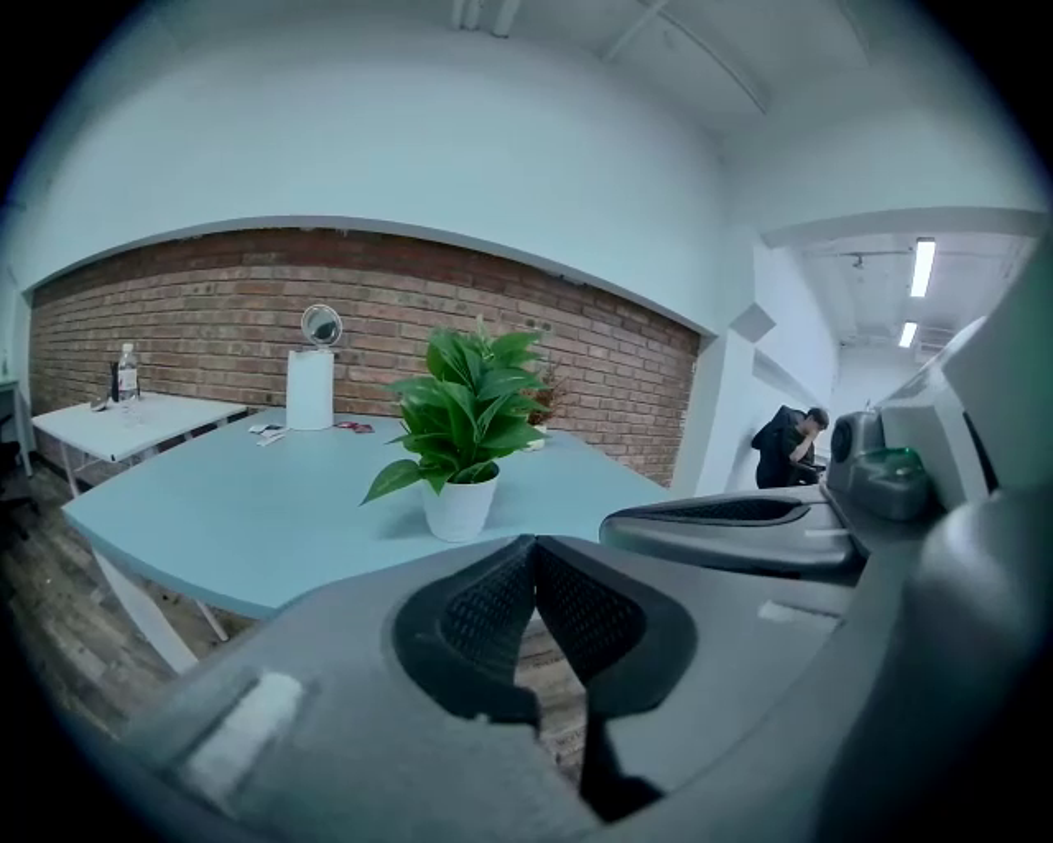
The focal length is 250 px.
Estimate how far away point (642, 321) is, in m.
1.142
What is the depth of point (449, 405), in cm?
22.7
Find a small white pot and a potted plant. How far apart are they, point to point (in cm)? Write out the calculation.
Small white pot: pixel (454, 514), depth ~ 27.9 cm
Potted plant: pixel (466, 414), depth ~ 23.7 cm
Offset in the image plane ~ 12.2 cm
Depth offset = 27.9 - 23.7 = 4.2 cm
Total distance = sqrt(offset in the image plane**2 + depth offset**2) = sqrt(12.2**2 + 4.2**2) = 12.9 cm
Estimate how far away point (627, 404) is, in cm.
120.9
